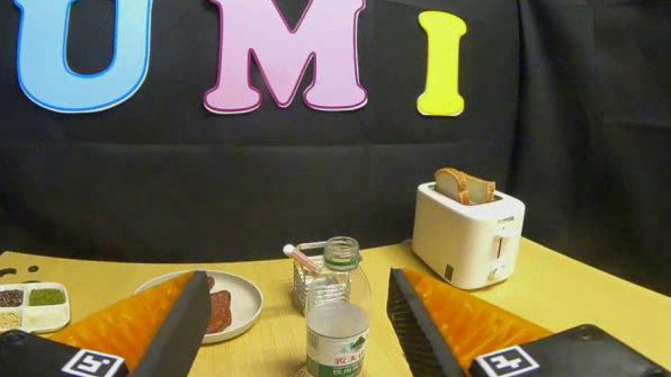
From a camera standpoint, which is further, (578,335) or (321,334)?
(321,334)

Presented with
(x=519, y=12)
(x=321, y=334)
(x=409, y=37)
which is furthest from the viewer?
(x=519, y=12)

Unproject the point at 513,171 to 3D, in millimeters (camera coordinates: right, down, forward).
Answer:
(562, -40, 1071)

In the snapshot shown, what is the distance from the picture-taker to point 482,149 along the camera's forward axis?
95.8 centimetres

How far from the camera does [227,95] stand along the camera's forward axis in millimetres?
640

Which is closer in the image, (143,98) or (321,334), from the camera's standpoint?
(321,334)

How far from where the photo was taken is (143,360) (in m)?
0.08

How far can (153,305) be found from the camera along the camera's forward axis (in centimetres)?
11.6

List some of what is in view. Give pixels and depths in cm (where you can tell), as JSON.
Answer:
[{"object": "white toaster", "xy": [466, 235], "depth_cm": 55.0}, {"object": "small wire basket", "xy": [305, 280]}, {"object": "bottle", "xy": [337, 320], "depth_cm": 30.2}, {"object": "small divided dish", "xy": [25, 307], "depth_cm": 39.2}, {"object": "plate", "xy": [241, 296], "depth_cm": 55.7}]

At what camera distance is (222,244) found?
70.9 cm

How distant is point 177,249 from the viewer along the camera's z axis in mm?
678

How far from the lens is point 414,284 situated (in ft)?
0.46

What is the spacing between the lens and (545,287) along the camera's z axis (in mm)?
549

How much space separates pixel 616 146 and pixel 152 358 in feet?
3.67

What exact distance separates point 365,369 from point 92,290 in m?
0.46

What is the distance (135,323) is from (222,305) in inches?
17.29

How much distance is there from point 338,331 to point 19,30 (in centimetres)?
76.8

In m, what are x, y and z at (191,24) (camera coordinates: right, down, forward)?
(-0.266, -0.341, 0.579)
